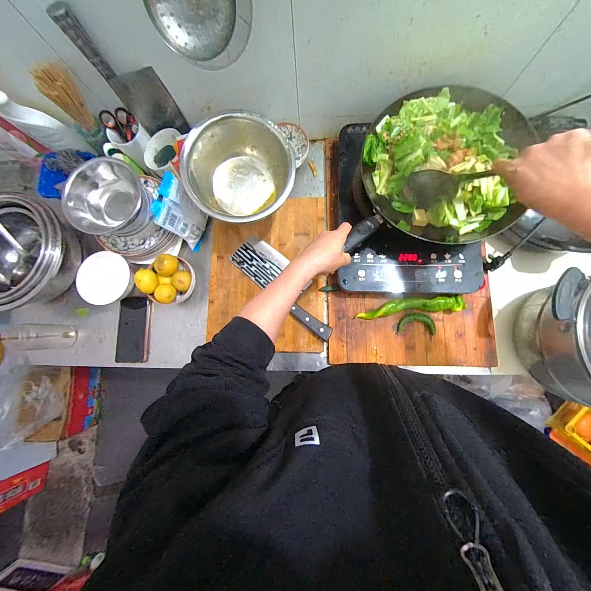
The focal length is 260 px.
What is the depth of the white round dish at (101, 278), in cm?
59.9
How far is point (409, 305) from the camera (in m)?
0.554
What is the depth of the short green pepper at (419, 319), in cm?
57.0
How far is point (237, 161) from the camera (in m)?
0.473
